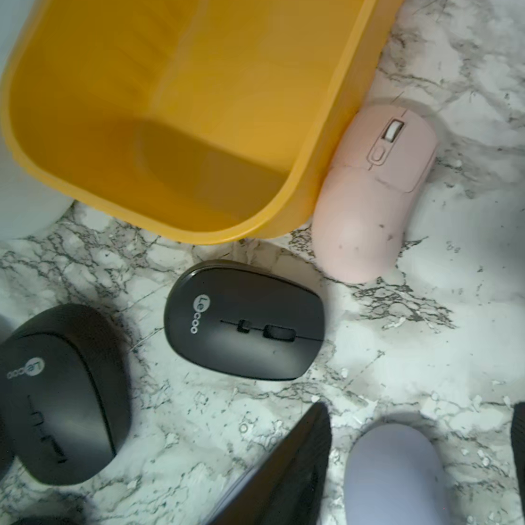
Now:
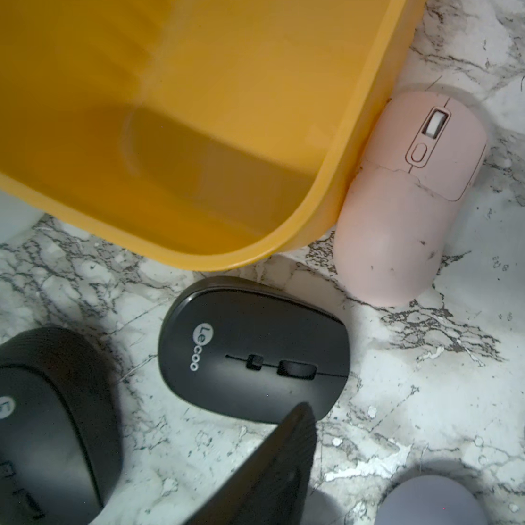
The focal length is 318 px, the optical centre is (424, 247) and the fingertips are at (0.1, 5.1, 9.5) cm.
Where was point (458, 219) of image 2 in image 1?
[416, 209]
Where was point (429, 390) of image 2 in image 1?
[393, 353]
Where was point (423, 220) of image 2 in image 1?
[382, 208]
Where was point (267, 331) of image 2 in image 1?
[255, 302]
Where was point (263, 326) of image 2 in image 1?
[252, 298]
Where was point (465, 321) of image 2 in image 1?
[423, 295]
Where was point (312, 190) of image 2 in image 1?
[287, 182]
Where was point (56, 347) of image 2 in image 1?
[78, 319]
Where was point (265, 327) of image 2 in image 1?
[254, 298]
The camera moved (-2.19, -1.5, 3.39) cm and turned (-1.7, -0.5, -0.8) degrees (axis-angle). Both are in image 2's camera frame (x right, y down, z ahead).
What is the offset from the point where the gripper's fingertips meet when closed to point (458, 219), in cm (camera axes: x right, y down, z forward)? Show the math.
Match in image 1: (416, 209)
Lens distortion: small
Corrected for the turn = (416, 209) rotated by (1.7, 0.5, 0.8) degrees = (419, 199)
Parallax in x = 419 - 458 = -39 px
Pixels from centre = 419 - 424 = -5 px
Depth = (focal length × move right - pixels from centre × move ahead) / parallax = (318 × (-2.19) - (-5) × 3.39) / (-39) = (-696.42 - (-16.95)) / (-39) = -679.47 / (-39) = 17.4 cm
Right of the camera = (x - centre x) × depth / focal length = (458 - 424) × 17.4 / 318 = 1.9 cm
Down from the camera = (y - centre y) × depth / focal length = (219 - 247) × 17.4 / 318 = -1.5 cm
From the fingertips = (right, down, depth) - fingertips = (1.9, -1.5, 17.4) - (0.1, 5.1, 9.5) = (1.8, -6.6, 7.9) cm
Between the fingers? no
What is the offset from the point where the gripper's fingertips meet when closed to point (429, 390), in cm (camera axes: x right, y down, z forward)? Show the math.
Match in image 1: (393, 353)
Lens distortion: small
Corrected for the turn = (393, 353) rotated by (1.7, 0.5, 0.8) degrees = (395, 342)
Parallax in y = 342 - 390 = -48 px
Pixels from centre = 342 - 247 = 95 px
Depth = (focal length × move down - pixels from centre × move ahead) / parallax = (318 × (-1.5) - 95 × 3.39) / (-48) = (-477 - 322.05) / (-48) = -799.05 / (-48) = 16.6 cm
Right of the camera ≈ 0.3 cm
Down from the camera ≈ 7.0 cm
From the fingertips = (right, down, depth) - fingertips = (0.3, 7.0, 16.6) - (0.1, 5.1, 9.5) = (0.2, 1.9, 7.1) cm
Between the fingers? no
